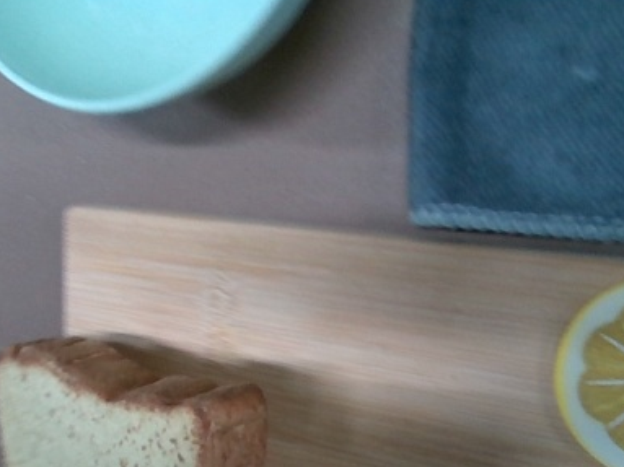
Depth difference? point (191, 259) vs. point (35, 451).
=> 3.5 cm
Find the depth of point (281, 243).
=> 20.5 cm
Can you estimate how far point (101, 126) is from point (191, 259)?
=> 6.9 cm
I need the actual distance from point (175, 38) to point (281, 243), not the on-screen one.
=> 7.4 cm
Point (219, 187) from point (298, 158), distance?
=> 3.2 cm
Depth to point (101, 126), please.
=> 24.3 cm
